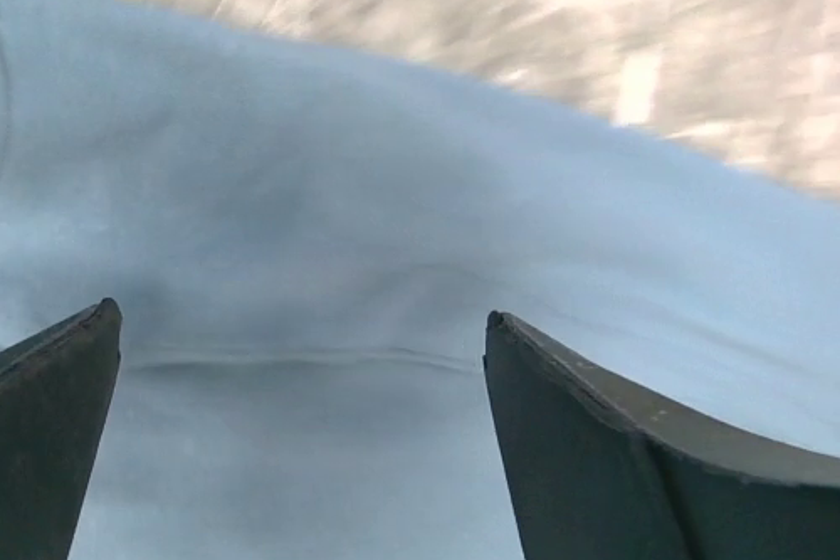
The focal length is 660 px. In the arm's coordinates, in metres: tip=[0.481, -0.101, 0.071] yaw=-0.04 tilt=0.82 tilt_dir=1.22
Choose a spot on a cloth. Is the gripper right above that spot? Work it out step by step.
Cloth: at (304, 219)
Where the gripper would land: (248, 280)
Error right in the picture ≈ 0.018 m
Error up in the picture ≈ 0.019 m
Picture right, in the arm's axes = (cos(yaw), sin(yaw)) = (cos(-0.04), sin(-0.04)) = (0.999, -0.040)
Picture up, in the arm's axes = (-sin(yaw), cos(yaw)) = (0.040, 0.999)
Move = error right · picture right + error up · picture up = 0.018 · (0.999, -0.040) + 0.019 · (0.040, 0.999) = (0.019, 0.018) m
Target = tip + move = (0.481, -0.101) + (0.019, 0.018) = (0.500, -0.083) m
Length of the move = √(0.019² + 0.018²) = 0.026 m
Lined up (within 0.02 m)? 0.026 ≥ 0.02, so no
